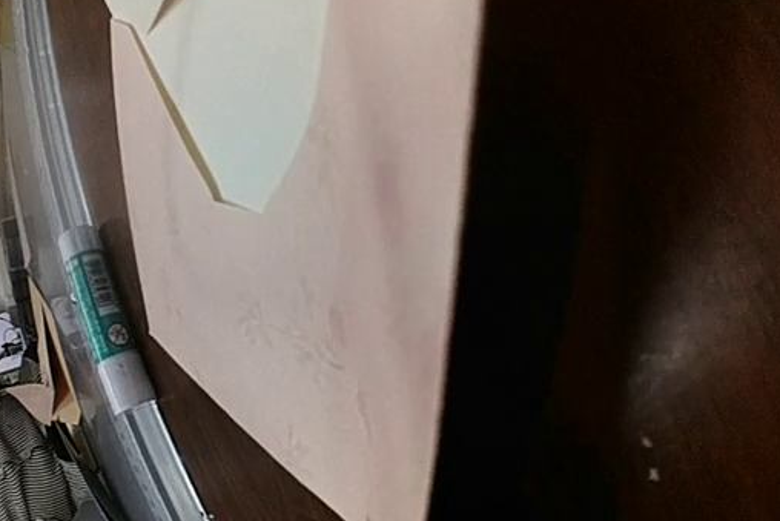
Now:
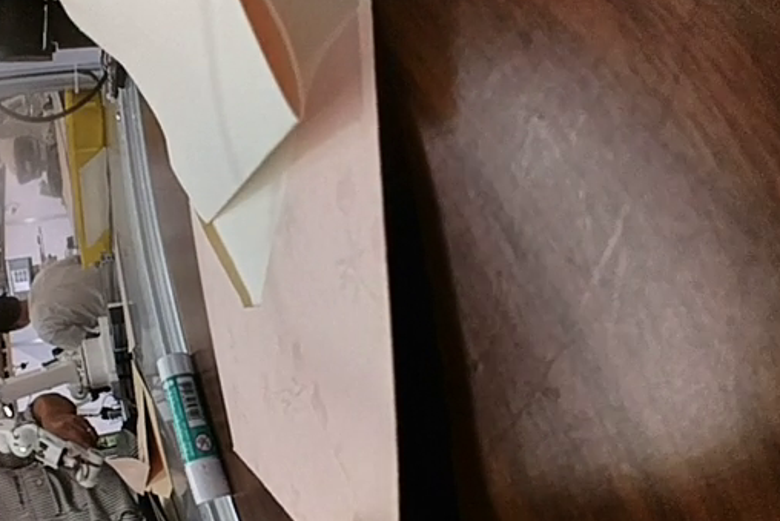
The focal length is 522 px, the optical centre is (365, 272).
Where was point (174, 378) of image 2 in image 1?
[78, 257]
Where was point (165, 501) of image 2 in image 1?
[74, 430]
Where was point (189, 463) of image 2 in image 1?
[102, 362]
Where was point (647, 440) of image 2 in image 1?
out of view
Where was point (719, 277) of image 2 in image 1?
out of view
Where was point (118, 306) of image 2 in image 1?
[12, 219]
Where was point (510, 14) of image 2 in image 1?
out of view
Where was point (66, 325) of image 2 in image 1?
out of view
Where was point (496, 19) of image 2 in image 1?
out of view
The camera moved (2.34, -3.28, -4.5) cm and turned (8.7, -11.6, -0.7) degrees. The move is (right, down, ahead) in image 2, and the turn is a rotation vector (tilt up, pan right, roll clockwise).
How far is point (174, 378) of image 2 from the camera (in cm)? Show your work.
Match in image 1: (78, 257)
Lens distortion: too large to triangulate
Estimated depth ≈ 26.2 cm
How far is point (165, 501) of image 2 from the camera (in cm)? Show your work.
Match in image 1: (74, 430)
Lens distortion: too large to triangulate
Estimated depth ≈ 63.5 cm
